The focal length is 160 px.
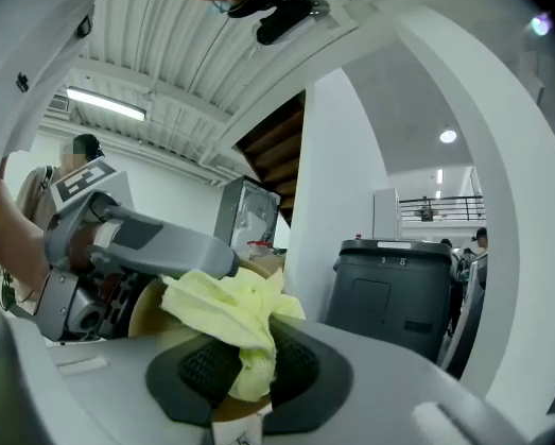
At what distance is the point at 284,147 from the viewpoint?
6.654ft

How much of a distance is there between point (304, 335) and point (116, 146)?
3.894 meters

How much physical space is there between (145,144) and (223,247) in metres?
3.647

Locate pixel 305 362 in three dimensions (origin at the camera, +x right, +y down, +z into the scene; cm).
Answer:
(1.6, 6.8, 6.2)

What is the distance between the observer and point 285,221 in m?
2.924

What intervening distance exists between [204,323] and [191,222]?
3.489 m

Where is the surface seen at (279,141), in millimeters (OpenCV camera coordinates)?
(47, -1085, 2058)

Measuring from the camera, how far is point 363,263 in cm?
66.7

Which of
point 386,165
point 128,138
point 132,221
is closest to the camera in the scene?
point 132,221

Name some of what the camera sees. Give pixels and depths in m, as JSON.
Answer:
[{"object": "cloth", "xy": [229, 312], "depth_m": 0.080}, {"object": "bowl", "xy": [146, 309], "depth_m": 0.077}]

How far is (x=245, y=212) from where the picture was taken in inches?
64.24

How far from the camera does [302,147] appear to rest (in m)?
1.037

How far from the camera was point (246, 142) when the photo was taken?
2.283m

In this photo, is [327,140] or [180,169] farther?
[180,169]

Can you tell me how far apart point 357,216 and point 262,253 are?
91.5 cm

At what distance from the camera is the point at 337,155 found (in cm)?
121.5

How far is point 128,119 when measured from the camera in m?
1.752

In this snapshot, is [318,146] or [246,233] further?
[246,233]
